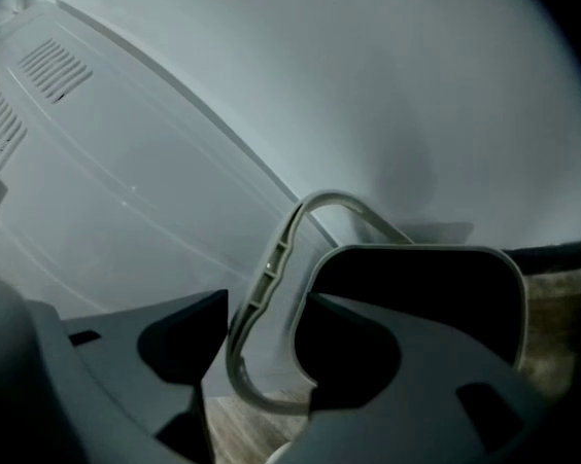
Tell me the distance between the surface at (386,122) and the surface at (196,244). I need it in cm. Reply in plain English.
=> Going straight from the surface at (386,122) to the surface at (196,244) covers 18 cm.
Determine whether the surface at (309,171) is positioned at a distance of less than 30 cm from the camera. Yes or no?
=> yes
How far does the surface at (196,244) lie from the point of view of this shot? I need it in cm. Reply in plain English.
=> The surface at (196,244) is at a depth of 13 cm.
